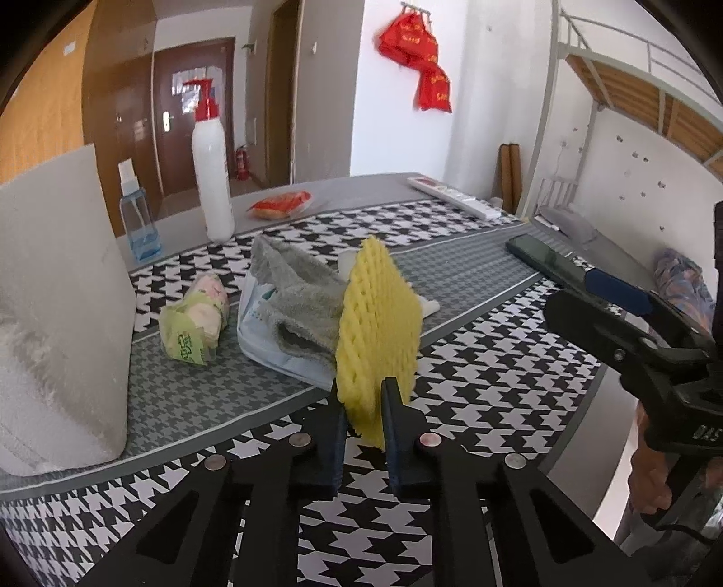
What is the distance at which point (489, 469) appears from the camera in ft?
0.214

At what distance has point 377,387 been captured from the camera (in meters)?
0.114

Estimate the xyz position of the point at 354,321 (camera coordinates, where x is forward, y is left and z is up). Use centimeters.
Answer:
(11.5, 0.4, -0.3)

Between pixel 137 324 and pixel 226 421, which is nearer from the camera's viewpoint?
pixel 226 421

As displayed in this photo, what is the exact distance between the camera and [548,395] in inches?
6.54

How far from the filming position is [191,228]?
0.319 m

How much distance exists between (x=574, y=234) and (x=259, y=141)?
9.500 feet

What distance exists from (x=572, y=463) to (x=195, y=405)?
0.246m

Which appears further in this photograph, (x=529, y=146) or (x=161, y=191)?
(x=161, y=191)

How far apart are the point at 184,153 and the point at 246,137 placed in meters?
0.826

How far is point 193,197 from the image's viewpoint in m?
2.551

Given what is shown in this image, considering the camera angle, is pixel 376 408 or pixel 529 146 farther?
pixel 529 146

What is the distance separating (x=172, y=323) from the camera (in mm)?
146

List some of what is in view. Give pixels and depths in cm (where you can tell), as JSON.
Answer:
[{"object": "houndstooth tablecloth", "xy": [452, 406], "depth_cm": 16.0}, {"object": "small blue spray bottle", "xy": [137, 225], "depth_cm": 23.2}, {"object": "pale plastic packet", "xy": [262, 342], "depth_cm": 15.8}, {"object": "white pump bottle", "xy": [209, 180], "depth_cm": 23.8}, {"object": "green tissue pack", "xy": [194, 325], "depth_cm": 14.4}, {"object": "yellow foam net sleeve", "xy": [379, 329]}]

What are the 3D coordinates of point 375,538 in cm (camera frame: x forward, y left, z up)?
(10.1, -0.6, -10.7)

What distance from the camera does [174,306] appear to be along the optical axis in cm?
15.7

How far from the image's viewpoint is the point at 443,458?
0.224 ft

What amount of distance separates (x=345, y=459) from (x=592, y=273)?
0.668 feet
